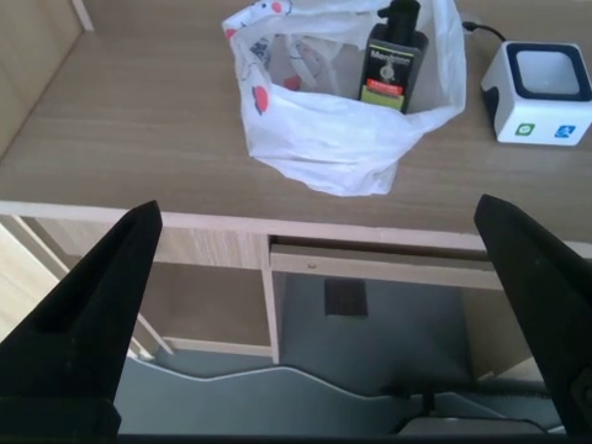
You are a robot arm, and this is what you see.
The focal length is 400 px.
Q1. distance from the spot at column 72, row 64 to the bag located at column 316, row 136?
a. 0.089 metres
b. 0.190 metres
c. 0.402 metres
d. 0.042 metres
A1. c. 0.402 metres

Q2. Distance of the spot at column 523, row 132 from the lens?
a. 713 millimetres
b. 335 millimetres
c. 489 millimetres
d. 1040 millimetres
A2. c. 489 millimetres

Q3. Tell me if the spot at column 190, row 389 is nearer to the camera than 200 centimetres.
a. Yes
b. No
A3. a. Yes

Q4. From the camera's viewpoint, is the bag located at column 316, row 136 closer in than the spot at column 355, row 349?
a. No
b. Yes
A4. b. Yes

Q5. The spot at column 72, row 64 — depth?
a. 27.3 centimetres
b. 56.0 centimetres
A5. b. 56.0 centimetres

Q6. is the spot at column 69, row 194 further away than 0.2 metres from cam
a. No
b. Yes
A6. b. Yes

